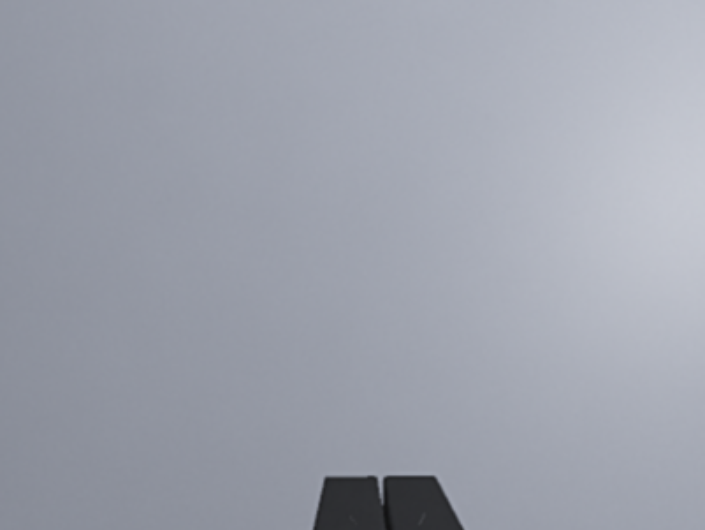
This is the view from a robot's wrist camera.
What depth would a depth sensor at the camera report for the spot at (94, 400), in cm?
The spot at (94, 400) sits about 16.8 cm away.
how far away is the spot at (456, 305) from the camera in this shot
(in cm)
17.5 cm from the camera.
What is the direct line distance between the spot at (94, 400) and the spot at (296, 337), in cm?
That's roughly 4.1 cm.
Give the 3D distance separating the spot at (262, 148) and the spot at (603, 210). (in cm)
Roughly 7.3 cm in a straight line.
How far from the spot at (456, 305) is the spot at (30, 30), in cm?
It comes to 12.0 cm.
